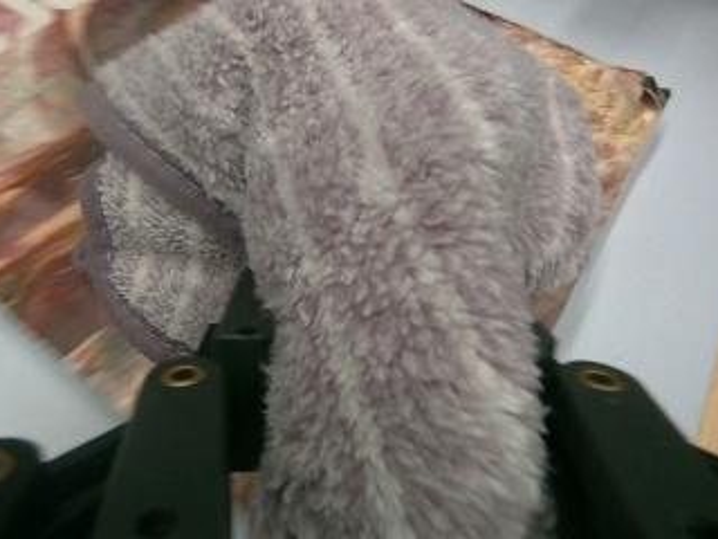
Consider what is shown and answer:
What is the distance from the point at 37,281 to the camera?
0.129 meters

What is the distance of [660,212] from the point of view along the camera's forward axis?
170 millimetres

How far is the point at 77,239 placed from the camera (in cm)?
13.6

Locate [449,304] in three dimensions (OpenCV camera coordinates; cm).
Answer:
(1.3, 0.5, 7.1)

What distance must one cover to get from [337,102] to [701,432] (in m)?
0.128

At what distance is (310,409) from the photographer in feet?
0.230

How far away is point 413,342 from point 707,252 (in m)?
0.141

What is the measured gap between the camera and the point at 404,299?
0.072 m

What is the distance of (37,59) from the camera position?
0.168 metres

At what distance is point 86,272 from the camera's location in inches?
5.16

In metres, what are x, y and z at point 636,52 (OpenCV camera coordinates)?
(0.113, -0.089, 0.210)

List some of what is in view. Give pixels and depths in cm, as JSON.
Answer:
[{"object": "fluffy cloth", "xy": [378, 259], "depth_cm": 7.5}]

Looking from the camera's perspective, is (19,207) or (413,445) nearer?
(413,445)

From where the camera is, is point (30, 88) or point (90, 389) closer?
point (90, 389)

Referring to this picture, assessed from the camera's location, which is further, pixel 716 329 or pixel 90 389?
pixel 716 329

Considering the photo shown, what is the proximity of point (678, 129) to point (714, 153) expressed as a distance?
15 mm

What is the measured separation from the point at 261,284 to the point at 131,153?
43mm

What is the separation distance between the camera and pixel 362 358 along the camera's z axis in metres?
0.070
